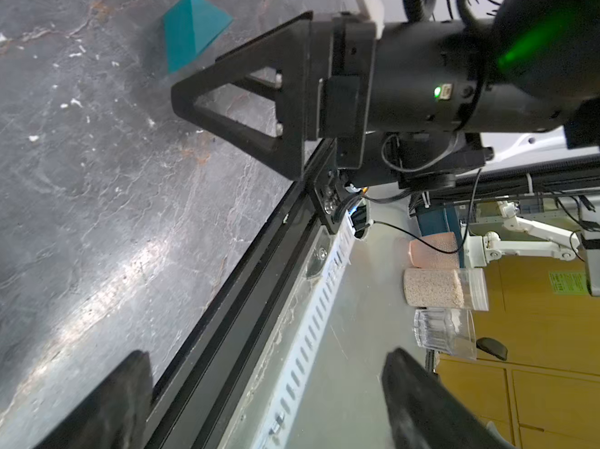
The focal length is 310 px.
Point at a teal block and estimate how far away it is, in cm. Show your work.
Position in the image: (197, 22)
Edges: (166, 50), (213, 4)
Apparent span = √((213 − 166)² + (50 − 4)²) = 66 px
Physical span ≈ 4.2 cm
Depth = focal length × physical span ÷ apparent span = 310 × 4.2 ÷ 66 = 19.7 cm
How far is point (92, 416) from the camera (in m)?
0.067
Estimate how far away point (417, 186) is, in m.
0.332
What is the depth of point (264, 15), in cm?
31.6
